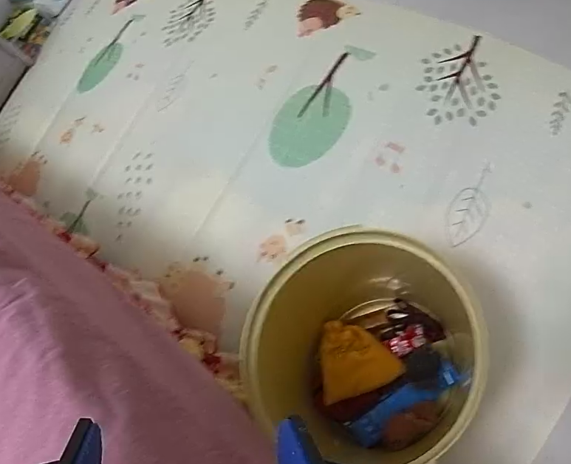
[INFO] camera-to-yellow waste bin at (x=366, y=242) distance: 51.1 centimeters
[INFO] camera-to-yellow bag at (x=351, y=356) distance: 64.5 centimeters
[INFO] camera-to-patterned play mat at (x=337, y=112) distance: 90.3 centimeters
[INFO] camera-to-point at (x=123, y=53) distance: 123.8 centimeters
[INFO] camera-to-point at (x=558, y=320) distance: 63.4 centimeters
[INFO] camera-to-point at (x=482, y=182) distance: 75.5 centimeters
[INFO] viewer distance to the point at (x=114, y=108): 115.5 centimeters
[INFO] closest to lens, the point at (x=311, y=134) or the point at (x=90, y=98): the point at (x=311, y=134)
